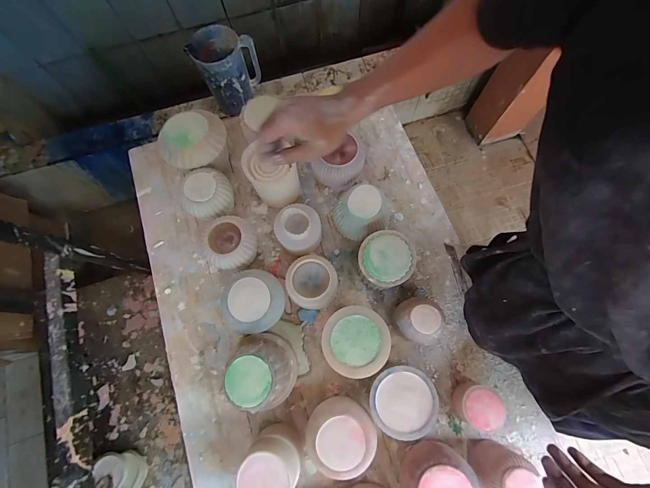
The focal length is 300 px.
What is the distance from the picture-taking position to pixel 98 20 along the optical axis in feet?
3.786

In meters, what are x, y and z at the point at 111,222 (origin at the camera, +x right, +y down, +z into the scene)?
(-0.985, -0.101, 1.402)

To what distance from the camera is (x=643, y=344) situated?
272 mm

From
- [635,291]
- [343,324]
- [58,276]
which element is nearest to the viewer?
[635,291]

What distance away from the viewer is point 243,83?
3.435 feet

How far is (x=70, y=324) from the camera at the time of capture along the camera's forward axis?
2.224ft

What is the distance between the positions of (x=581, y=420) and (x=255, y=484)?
18.85 inches

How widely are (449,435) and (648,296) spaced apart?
0.395m

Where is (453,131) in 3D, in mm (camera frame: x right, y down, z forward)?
(633, -553, 1503)

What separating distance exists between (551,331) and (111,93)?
5.750 feet

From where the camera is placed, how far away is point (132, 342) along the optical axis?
3.158ft

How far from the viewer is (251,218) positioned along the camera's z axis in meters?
0.626

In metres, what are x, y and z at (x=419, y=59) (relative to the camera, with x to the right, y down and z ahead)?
(0.111, -0.217, 0.357)

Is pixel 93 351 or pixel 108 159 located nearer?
pixel 93 351

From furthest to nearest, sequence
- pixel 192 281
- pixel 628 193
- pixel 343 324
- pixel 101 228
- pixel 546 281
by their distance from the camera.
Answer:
pixel 101 228 > pixel 192 281 > pixel 343 324 > pixel 546 281 > pixel 628 193

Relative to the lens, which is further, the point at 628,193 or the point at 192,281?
the point at 192,281

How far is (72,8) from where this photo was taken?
43.13 inches

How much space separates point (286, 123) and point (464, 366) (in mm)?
493

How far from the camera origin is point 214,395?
1.765 ft

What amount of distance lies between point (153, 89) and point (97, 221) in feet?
2.142

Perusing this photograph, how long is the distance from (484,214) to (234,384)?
1.332 m

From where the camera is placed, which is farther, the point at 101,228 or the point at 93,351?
the point at 101,228

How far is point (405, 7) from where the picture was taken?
1452 mm
